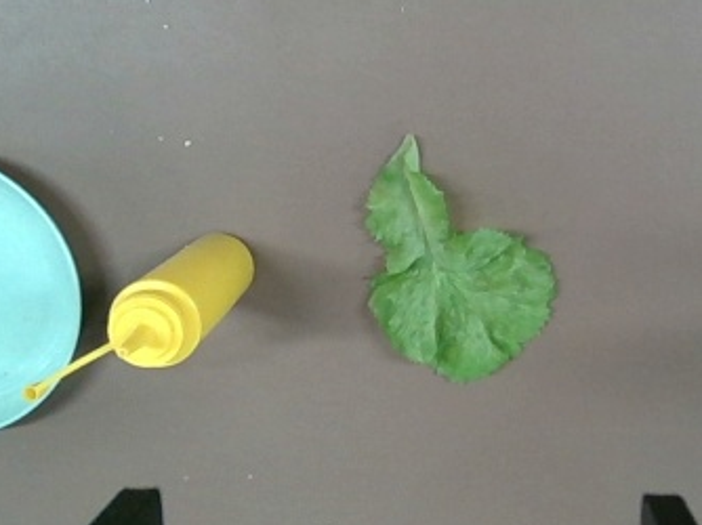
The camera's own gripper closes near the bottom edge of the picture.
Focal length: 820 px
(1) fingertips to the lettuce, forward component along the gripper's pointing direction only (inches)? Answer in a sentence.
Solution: Moving straight along its axis, the tool tip reaches the level of the lettuce after 15.2 in.
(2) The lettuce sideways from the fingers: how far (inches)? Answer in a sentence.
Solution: Compared with the fingertips, the lettuce sits off to the side by 0.4 in to the right.
